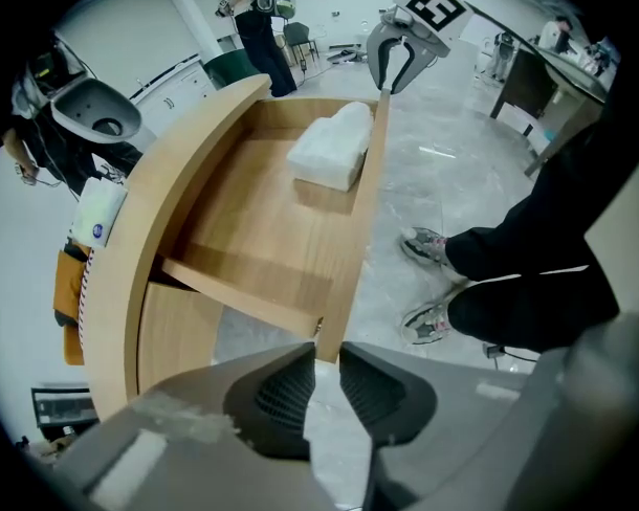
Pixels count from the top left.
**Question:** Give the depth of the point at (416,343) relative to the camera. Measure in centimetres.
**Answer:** Around 36.5 cm.

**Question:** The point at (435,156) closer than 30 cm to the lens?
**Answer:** Nope.

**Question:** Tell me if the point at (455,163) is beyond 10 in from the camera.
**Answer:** Yep.

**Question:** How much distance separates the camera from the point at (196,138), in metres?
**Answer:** Around 0.153 m.

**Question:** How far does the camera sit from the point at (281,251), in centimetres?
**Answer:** Around 18.6 cm.

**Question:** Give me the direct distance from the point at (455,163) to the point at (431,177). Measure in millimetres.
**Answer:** Around 210 mm.

